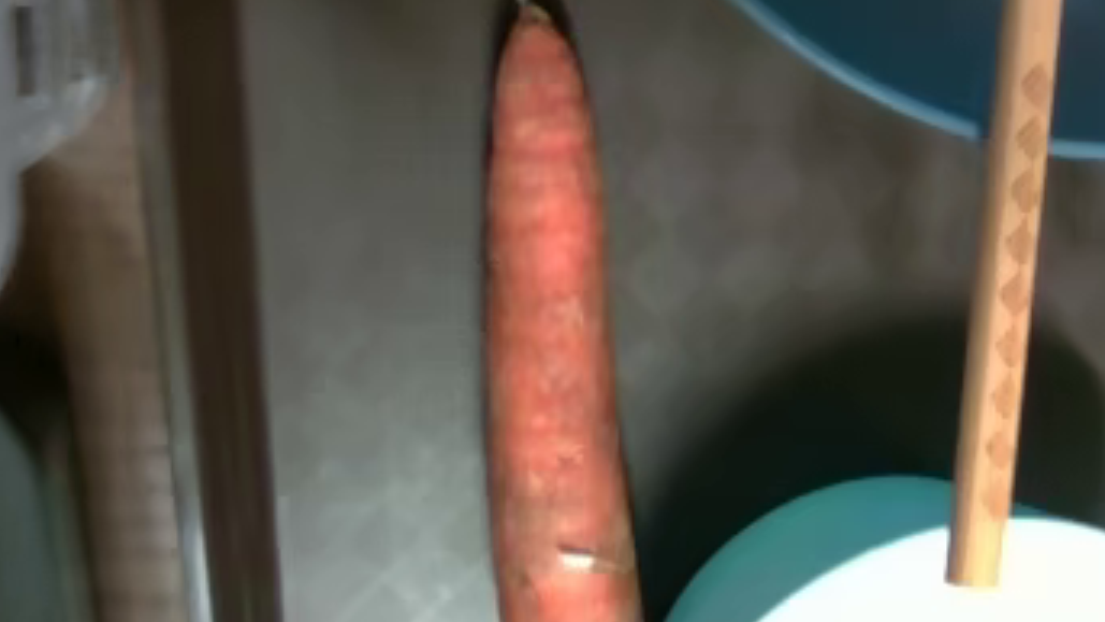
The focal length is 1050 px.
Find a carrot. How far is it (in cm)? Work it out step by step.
Location: (552, 439)
Edges: (488, 365), (610, 354)
Apparent size = √((610 − 488)² + (365 − 354)²) = 122 px
Real size ≈ 2.1 cm
Distance = focal length × real size / apparent size = 1050 × 2.1 / 122 = 18.1 cm
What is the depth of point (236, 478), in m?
0.20
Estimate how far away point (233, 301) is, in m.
0.18
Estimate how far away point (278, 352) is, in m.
0.19
